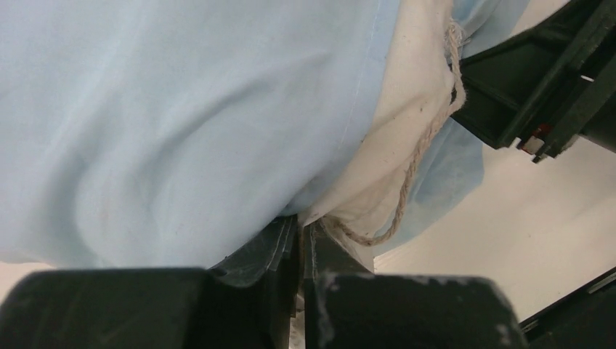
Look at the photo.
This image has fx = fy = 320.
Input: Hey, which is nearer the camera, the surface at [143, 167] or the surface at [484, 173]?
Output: the surface at [143, 167]
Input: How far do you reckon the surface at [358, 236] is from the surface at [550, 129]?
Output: 0.125m
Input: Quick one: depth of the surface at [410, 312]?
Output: 0.031m
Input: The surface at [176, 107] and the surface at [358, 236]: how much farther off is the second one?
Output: 0.022m
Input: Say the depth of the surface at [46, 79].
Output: 0.147m
